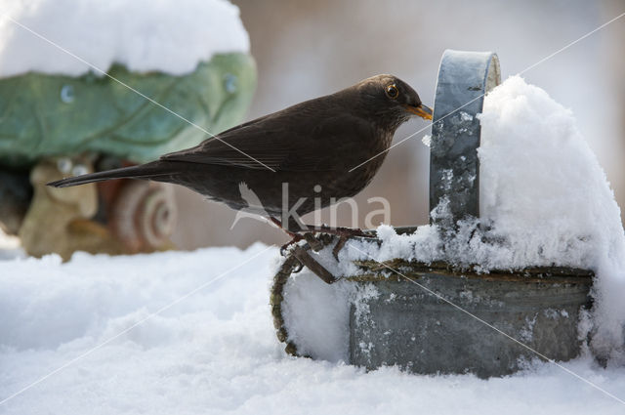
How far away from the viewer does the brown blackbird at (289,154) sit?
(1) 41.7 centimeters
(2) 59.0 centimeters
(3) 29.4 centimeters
(2)
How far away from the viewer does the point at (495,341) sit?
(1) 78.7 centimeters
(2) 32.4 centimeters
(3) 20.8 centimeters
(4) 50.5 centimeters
(4)
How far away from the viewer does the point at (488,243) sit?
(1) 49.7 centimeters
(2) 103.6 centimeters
(1)
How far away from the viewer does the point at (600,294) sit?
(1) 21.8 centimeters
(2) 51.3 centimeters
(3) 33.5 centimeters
(2)
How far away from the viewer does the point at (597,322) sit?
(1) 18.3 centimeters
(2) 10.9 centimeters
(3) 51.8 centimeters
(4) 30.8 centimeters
(3)
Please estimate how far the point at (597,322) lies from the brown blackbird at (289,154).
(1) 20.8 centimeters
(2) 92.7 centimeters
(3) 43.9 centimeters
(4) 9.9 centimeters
(1)
